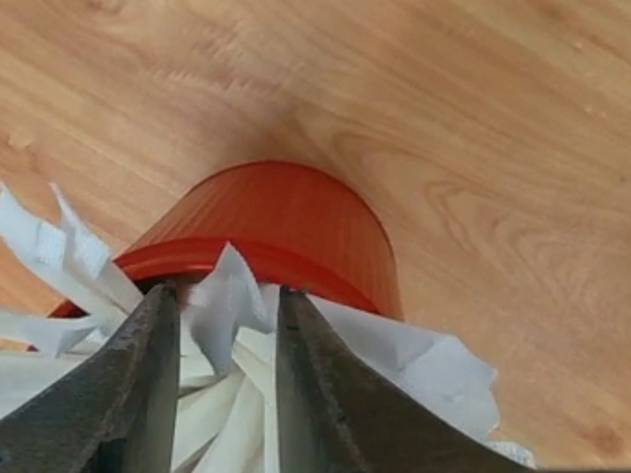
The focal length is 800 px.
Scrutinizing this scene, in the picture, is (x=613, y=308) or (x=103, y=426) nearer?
(x=103, y=426)

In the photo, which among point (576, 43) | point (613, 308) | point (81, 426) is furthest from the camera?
point (613, 308)

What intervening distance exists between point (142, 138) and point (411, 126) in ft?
0.37

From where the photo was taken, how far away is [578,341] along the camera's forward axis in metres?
0.34

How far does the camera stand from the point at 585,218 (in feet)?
1.09

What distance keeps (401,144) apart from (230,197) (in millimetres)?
99

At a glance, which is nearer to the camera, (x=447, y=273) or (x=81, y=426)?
(x=81, y=426)

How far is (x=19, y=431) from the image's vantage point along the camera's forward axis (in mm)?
81

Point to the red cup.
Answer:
(269,214)

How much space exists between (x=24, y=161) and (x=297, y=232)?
17.3cm

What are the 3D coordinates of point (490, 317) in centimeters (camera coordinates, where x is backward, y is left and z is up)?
(-34.4, -7.2, -3.4)

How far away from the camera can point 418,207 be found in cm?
33.6

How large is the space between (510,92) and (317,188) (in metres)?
0.09

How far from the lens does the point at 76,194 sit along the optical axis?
341 mm

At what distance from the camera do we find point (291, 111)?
32.9 centimetres

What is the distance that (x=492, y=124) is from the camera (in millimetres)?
326

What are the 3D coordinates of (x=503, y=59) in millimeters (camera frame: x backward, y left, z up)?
(-320, -73, 70)

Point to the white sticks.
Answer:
[57,260]

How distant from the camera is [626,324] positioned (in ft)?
1.12
